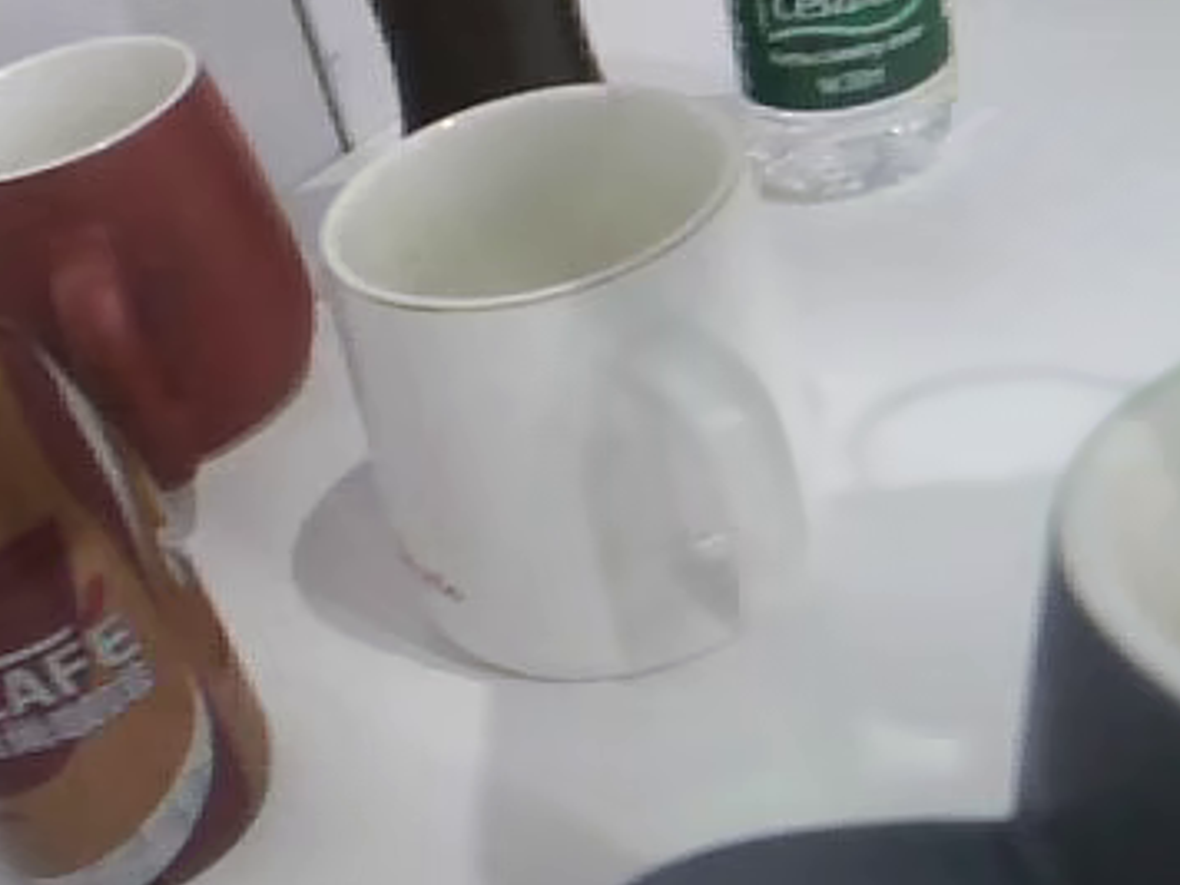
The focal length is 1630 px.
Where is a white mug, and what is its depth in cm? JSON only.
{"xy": [561, 356], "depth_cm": 27.6}
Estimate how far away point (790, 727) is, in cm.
30.1
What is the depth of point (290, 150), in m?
0.537
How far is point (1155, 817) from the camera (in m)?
0.084
